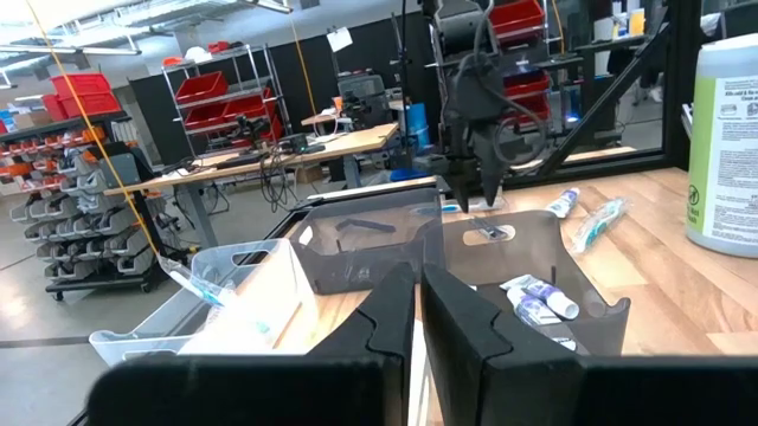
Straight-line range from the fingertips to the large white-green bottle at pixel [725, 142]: 0.430 meters.
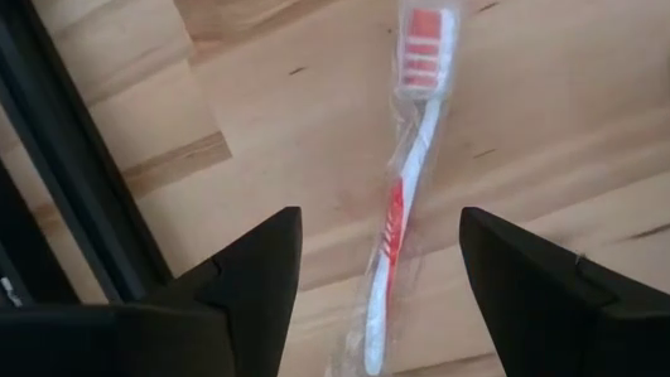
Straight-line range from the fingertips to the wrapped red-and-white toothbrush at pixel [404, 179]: 0.064 meters.
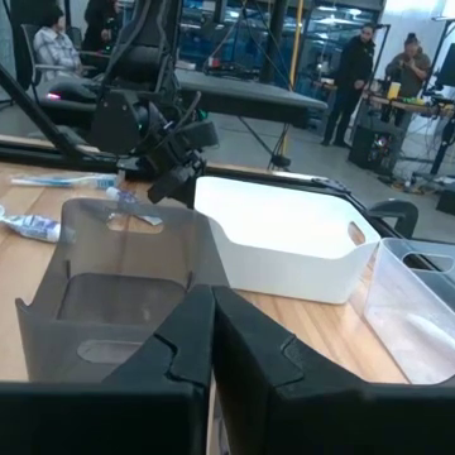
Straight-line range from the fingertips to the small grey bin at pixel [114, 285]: 0.320 meters.
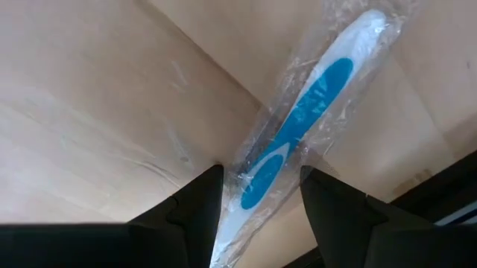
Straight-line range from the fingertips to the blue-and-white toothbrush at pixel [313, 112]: 0.039 meters.
